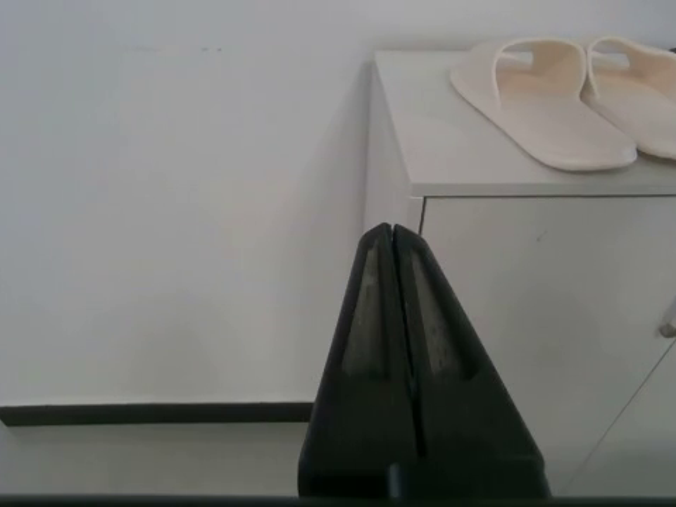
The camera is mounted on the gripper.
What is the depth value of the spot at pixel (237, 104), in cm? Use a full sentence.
Relative to the camera, the spot at pixel (237, 104) sits at a depth of 35.8 cm.
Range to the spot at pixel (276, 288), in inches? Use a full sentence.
The distance from the camera to the spot at pixel (276, 288) is 19.7 in.
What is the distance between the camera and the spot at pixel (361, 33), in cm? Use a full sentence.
The spot at pixel (361, 33) is at a depth of 32.5 cm.
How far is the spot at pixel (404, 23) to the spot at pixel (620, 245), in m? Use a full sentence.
A straight line from the spot at pixel (404, 23) to the spot at pixel (620, 245) would be 0.212 m long.
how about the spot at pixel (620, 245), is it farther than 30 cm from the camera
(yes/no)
no
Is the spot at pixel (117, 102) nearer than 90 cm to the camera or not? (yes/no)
yes
